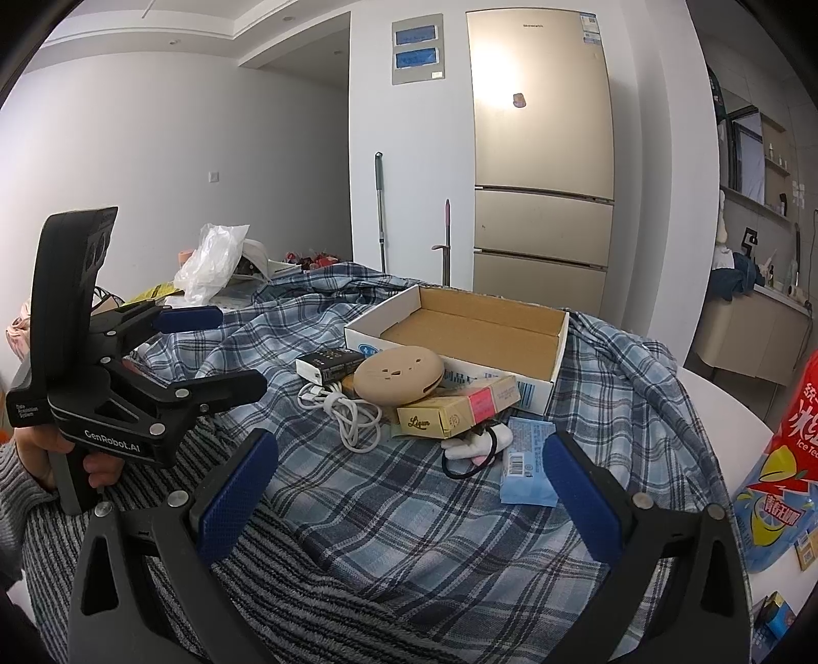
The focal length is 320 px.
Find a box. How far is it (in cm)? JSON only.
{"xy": [447, 413], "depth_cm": 21.2}
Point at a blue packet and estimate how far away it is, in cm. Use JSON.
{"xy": [524, 482], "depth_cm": 18.5}
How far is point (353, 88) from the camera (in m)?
1.525
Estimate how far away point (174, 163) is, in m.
1.652
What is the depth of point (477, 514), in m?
0.191
